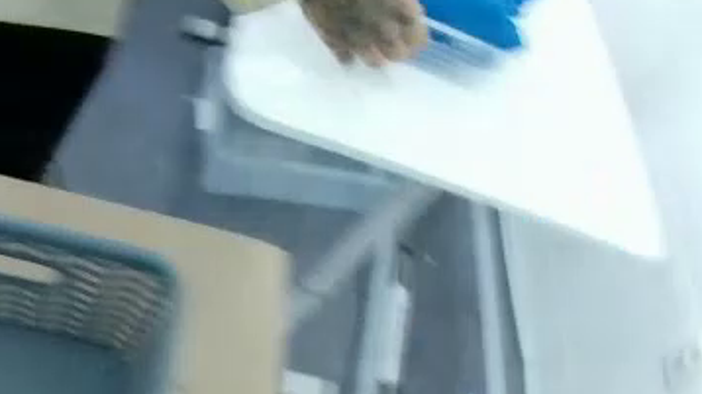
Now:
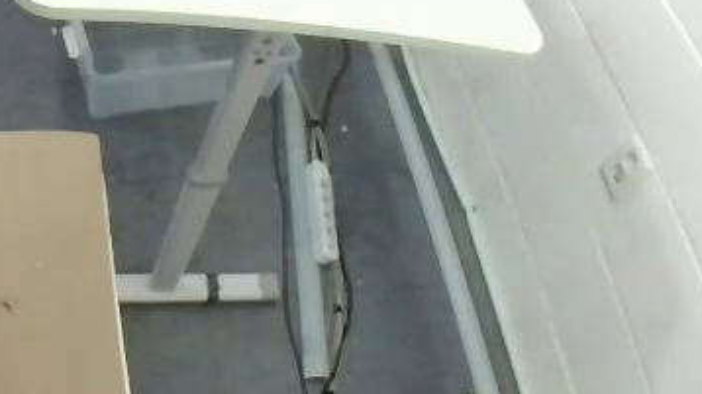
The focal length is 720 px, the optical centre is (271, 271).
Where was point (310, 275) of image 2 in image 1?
[368, 391]
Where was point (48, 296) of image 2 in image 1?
[222, 390]
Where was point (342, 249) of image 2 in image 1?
[402, 374]
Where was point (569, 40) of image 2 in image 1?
[663, 230]
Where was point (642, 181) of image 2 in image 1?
[698, 378]
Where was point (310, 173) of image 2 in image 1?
[391, 296]
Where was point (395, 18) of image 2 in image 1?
[543, 199]
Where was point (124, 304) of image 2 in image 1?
hidden
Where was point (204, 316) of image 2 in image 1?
out of view
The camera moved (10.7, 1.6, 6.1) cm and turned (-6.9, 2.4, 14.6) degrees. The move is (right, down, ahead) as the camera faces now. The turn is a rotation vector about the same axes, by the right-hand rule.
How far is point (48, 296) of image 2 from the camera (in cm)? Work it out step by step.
Match in image 1: (222, 390)
Lens distortion: too large to triangulate
Estimated depth ≈ 46.6 cm
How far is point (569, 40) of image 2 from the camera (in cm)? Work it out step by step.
Match in image 1: (663, 230)
Lens distortion: too large to triangulate
Estimated depth ≈ 132.5 cm
